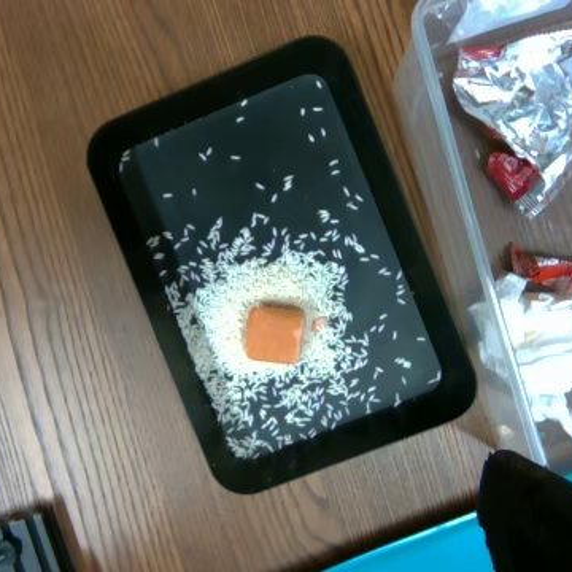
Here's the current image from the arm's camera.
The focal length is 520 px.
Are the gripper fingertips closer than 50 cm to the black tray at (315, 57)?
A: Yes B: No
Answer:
A
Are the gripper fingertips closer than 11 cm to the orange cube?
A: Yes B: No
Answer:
B
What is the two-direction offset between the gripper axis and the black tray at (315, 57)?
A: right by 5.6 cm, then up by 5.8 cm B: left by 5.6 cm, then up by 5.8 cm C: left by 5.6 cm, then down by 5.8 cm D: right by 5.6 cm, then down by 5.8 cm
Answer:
A
